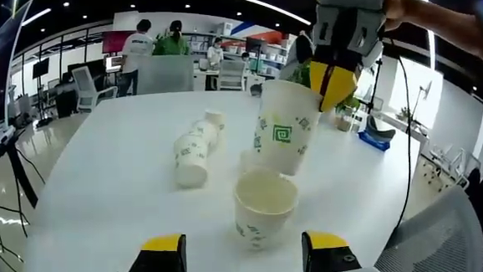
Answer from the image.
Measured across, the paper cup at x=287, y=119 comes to 6 centimeters.
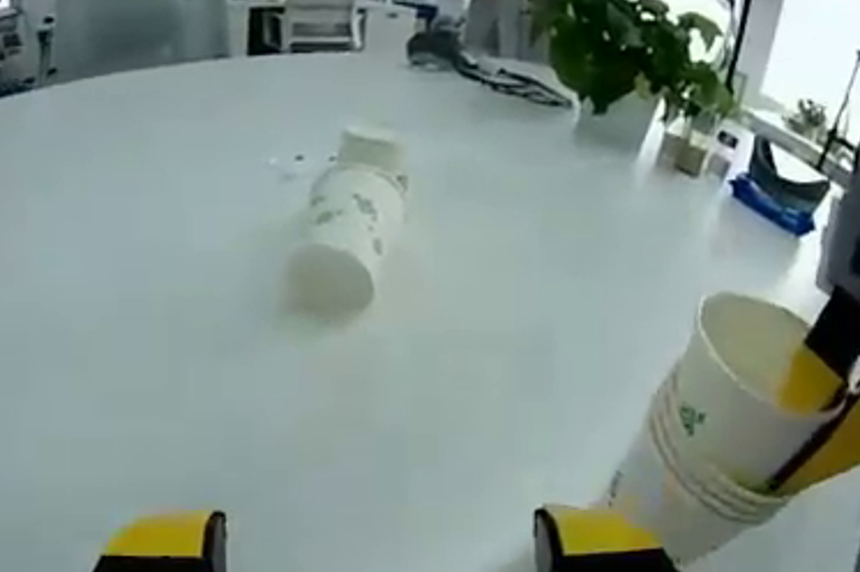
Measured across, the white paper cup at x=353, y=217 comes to 5 centimeters.
